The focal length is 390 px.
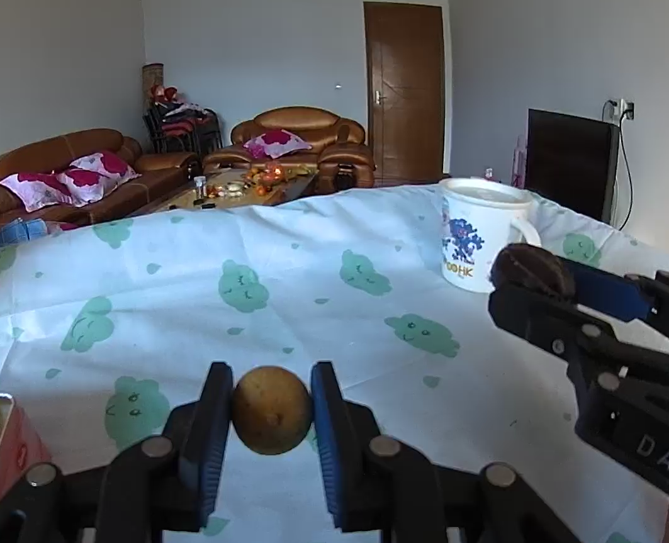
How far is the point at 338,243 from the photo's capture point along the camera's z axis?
0.400 m

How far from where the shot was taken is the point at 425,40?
367.6cm

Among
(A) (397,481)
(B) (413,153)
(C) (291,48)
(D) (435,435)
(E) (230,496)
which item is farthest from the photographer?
(B) (413,153)

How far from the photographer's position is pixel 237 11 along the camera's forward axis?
353.6cm

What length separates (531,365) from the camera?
0.857 ft

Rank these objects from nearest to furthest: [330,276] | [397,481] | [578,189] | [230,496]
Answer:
[397,481] < [230,496] < [330,276] < [578,189]

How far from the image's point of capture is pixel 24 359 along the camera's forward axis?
232mm

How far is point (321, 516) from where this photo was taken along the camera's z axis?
0.157 meters

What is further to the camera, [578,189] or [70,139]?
[70,139]

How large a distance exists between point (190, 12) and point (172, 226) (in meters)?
4.575

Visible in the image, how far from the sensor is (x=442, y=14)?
3.526 meters

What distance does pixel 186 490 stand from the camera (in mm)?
65

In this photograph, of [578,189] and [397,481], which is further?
[578,189]

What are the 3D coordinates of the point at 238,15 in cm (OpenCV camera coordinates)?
(-96.4, -291.5, 355.6)

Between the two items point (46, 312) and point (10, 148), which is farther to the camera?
point (10, 148)

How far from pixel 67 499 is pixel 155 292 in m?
0.293

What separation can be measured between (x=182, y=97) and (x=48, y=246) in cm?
439.8

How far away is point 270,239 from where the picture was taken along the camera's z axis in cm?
38.1

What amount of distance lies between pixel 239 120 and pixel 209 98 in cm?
45.7

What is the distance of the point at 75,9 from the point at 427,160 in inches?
160.76

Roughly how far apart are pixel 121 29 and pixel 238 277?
4.479m

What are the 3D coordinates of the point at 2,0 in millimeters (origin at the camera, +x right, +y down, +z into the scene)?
(-2407, -2166, 1523)

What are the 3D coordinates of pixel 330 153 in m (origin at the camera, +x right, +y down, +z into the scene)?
(-0.020, -1.050, 3.321)
